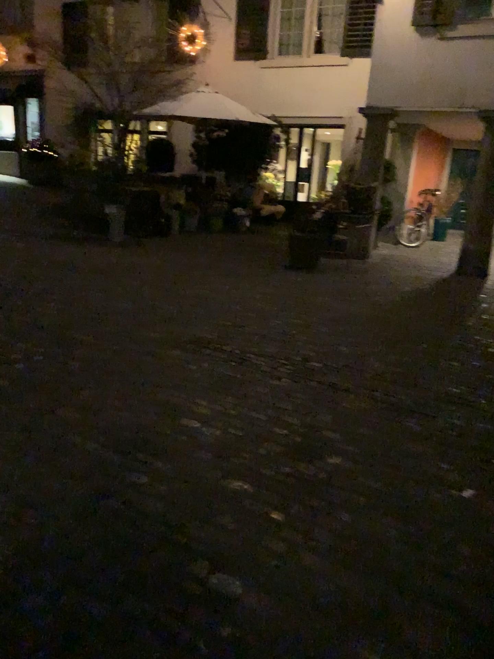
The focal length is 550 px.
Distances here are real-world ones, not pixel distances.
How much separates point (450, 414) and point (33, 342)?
269 centimetres

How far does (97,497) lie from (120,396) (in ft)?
3.09

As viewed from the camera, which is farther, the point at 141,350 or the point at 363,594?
the point at 141,350

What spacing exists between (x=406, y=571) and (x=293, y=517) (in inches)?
18.0

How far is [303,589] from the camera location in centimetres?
176

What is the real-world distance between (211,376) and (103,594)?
1.86 metres

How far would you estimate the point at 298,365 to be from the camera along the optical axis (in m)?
3.77

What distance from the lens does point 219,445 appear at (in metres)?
2.63

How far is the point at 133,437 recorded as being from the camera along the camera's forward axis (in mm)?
2600

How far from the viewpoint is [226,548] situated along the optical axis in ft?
6.31

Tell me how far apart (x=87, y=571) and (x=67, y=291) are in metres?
3.54

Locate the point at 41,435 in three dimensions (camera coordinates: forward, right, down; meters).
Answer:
(2.51, -0.94, 0.52)

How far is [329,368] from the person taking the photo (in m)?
3.79

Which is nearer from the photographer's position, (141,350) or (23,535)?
(23,535)

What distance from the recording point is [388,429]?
117 inches

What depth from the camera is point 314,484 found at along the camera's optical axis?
2.38 metres

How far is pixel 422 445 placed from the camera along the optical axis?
112 inches

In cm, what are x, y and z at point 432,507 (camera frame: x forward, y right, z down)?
(228, 78, 77)

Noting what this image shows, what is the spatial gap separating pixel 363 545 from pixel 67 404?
5.41 feet

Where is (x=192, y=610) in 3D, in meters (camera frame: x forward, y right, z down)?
(1.66, -0.16, 0.88)
